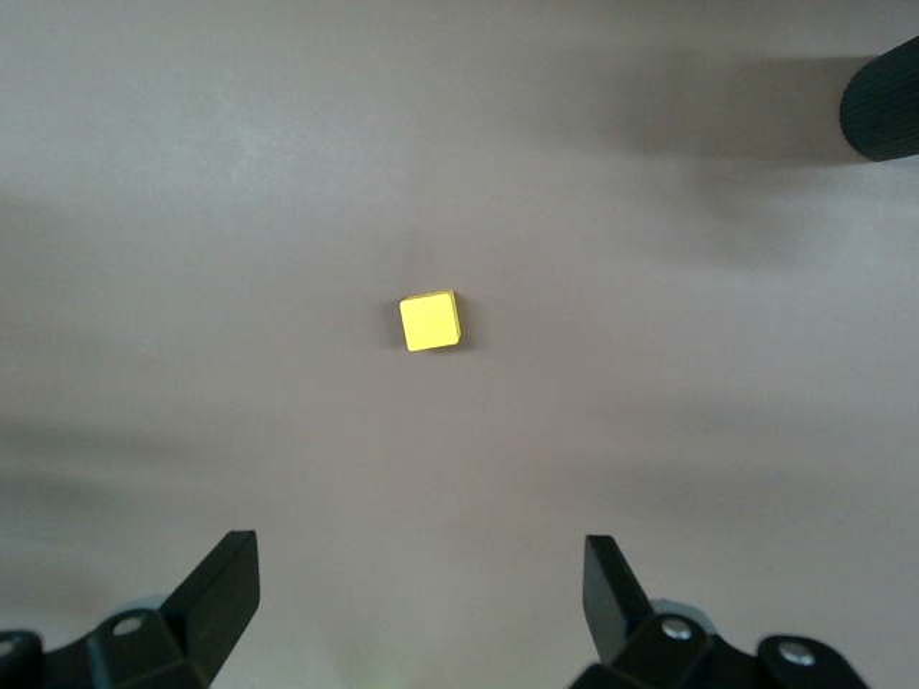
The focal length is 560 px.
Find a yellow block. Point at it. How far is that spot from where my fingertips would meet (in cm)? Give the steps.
Where the fingertips would meet: at (426, 549), depth ≈ 16.4 cm
Yellow block: at (428, 315), depth ≈ 52.9 cm
Forward = object depth - fingertip depth = 52.9 - 16.4 = 36.5 cm
Right of the fingertips ≈ -2.2 cm
Down from the fingertips ≈ -9.0 cm
Total distance = √(forward² + right² + down²) = √(36.5² + (-2.2)² + (-9.0)²) = 37.7 cm
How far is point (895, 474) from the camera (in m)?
0.581
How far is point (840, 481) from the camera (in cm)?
58.5
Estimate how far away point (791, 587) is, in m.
0.608
